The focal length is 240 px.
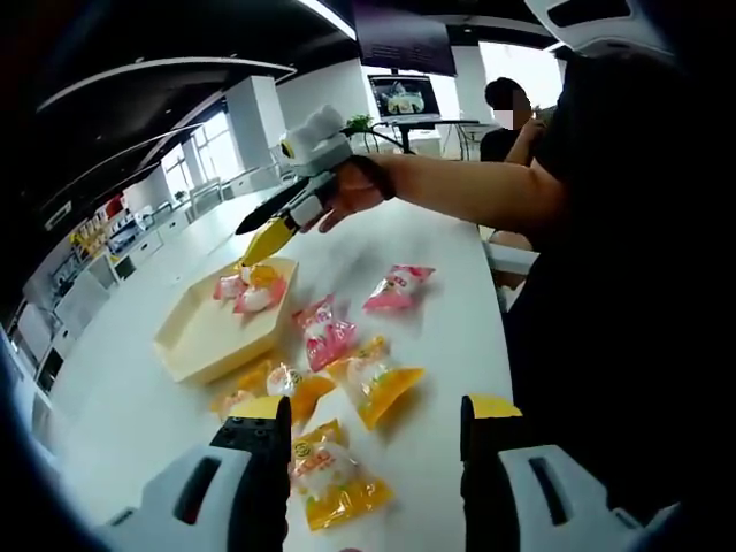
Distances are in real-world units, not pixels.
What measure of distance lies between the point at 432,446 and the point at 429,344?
3.35 inches

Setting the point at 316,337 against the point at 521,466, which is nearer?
the point at 521,466

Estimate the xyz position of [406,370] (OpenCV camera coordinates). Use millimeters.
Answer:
(20, 58, 151)

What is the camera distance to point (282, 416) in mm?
87

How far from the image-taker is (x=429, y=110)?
0.908 meters

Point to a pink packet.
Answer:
(398, 286)

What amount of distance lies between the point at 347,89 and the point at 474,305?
460.6cm

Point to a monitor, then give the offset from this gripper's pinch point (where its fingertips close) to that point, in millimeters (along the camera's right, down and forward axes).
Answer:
[403,96], offset (121, -865, 715)

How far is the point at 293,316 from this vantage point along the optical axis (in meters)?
0.236

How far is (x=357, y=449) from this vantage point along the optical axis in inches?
5.12

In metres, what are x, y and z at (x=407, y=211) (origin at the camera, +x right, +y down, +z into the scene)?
(0.058, -0.129, 0.432)

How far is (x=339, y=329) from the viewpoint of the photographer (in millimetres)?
199

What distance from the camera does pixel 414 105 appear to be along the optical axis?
2.864 feet

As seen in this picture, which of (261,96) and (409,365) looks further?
(261,96)

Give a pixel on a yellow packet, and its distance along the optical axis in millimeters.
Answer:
(328, 474), 104 millimeters

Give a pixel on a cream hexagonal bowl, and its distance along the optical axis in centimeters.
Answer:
(201, 339), 23.3 centimeters

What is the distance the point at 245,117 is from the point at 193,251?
4035 millimetres

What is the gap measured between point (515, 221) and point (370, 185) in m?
0.195

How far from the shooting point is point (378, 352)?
17.6 centimetres

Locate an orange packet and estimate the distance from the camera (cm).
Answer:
[377,381], 14.8 cm

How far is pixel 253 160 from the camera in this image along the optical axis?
3.446 m

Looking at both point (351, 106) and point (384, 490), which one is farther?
point (351, 106)
